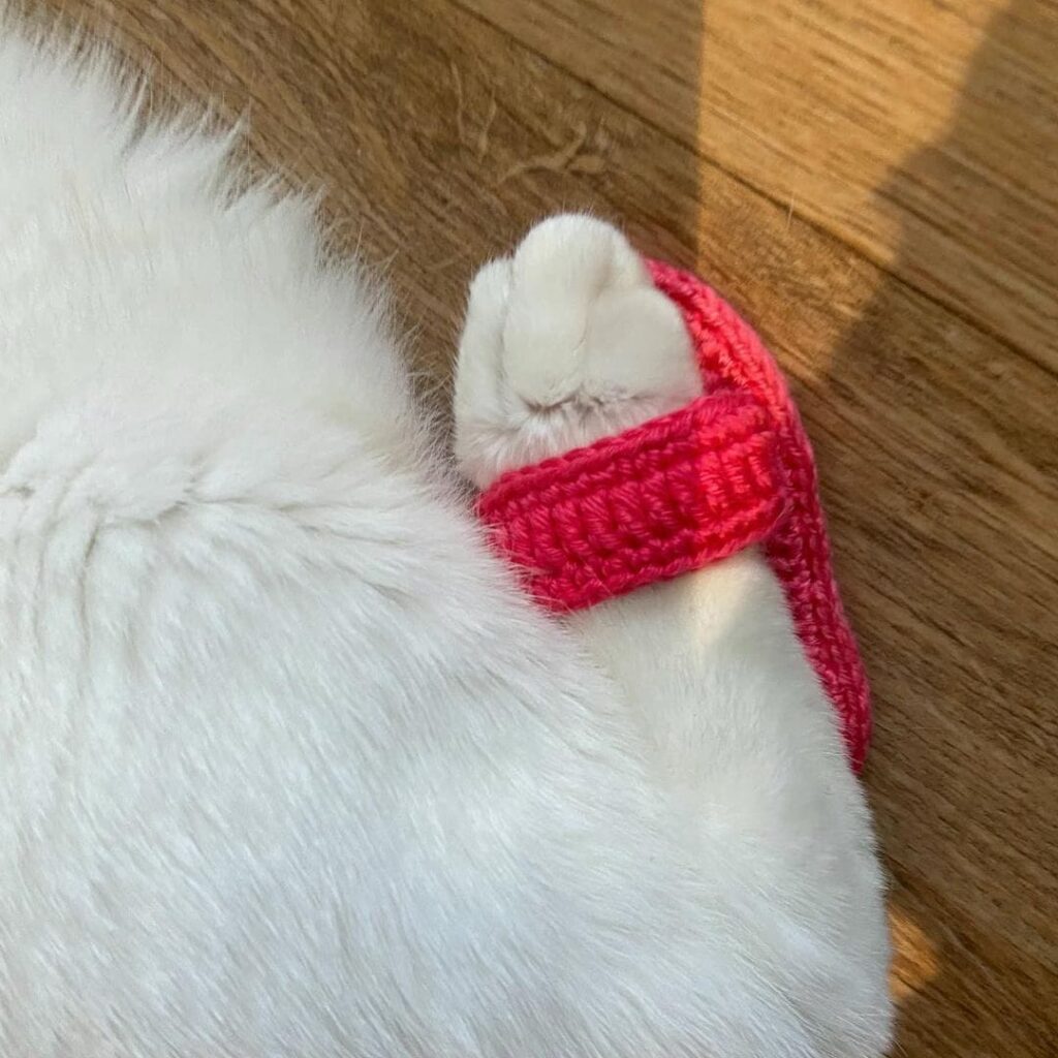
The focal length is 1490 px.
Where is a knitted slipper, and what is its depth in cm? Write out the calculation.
Pixel: (693, 498)
Endpoints: (596, 443), (867, 685)
Size in pixels = √((867 - 596)² + (685 - 443)²) = 363 px
True size ≈ 4.6 cm
Distance from the camera = focal length × true size / size in pixels = 1490 × 4.6 / 363 = 18.9 cm
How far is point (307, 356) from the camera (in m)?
0.184
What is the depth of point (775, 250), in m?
0.217
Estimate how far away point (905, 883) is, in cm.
22.2
